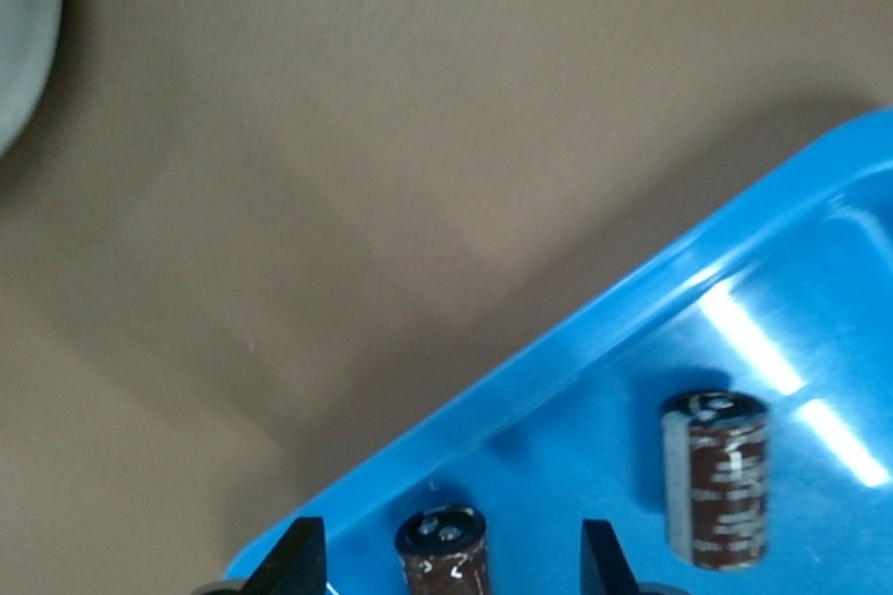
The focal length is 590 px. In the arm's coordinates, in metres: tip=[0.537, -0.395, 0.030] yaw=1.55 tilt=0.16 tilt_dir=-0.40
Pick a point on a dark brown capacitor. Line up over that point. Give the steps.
Dark brown capacitor: pixel (441, 547)
Spot straight below the gripper: (460, 519)
Gap right in the picture ~ -0.005 m
Gap up in the picture ~ -0.005 m
Picture right, in the arm's axes = (cos(yaw), sin(yaw)) = (cos(1.55), sin(1.55)) = (0.021, 1.000)
Picture up, in the arm's axes = (-sin(yaw), cos(yaw)) = (-1.000, 0.021)
Move = gap right * picture right + gap up * picture up = -0.005 * (0.021, 1.000) + (-0.005) * (-1.000, 0.021) = (0.005, -0.005) m
Goal = tip + move = (0.537, -0.395) + (0.005, -0.005) = (0.542, -0.400) m
Distance to move = sqrt(0.005**2 + (-0.005)**2) = 0.007 m
Lined up before the move (within 0.02 m)? 0.007 < 0.02, so yes
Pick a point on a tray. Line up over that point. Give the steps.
Tray: pixel (813, 298)
Spot straight below the gripper: (460, 519)
Gap right in the picture ~ 0.107 m
Gap up in the picture ~ 0.068 m
Picture right, in the arm's axes = (cos(yaw), sin(yaw)) = (cos(1.55), sin(1.55)) = (0.021, 1.000)
Picture up, in the arm's axes = (-sin(yaw), cos(yaw)) = (-1.000, 0.021)
Move = gap right * picture right + gap up * picture up = 0.107 * (0.021, 1.000) + 0.068 * (-1.000, 0.021) = (-0.066, 0.108) m
Goal = tip + move = (0.537, -0.395) + (-0.066, 0.108) = (0.471, -0.287) m
Distance to move = sqrt((-0.066)**2 + 0.108**2) = 0.127 m
Lined up before the move (within 0.02 m)? 0.127 >= 0.02, so no
